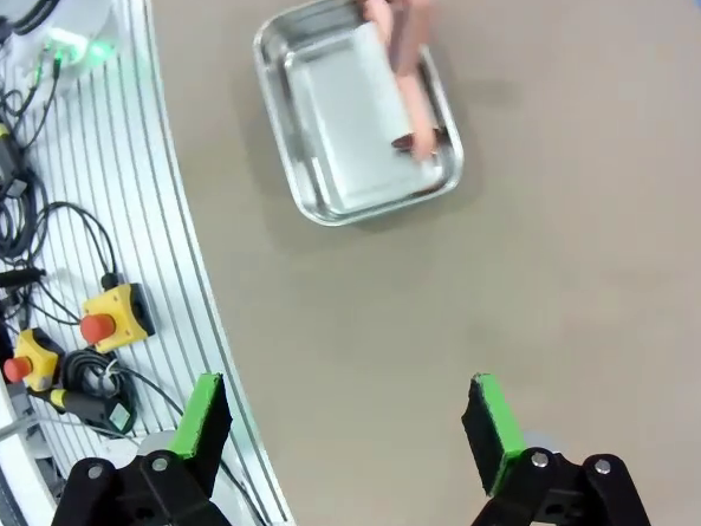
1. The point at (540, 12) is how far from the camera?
About 329 millimetres.
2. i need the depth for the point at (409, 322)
I'd say 364 millimetres.
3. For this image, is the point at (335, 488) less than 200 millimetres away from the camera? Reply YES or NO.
NO
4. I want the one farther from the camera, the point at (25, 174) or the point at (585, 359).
The point at (25, 174), it's more distant.
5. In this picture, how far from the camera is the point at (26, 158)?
Roughly 592 millimetres.
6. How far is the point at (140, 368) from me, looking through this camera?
The camera is 574 millimetres from the point at (140, 368).
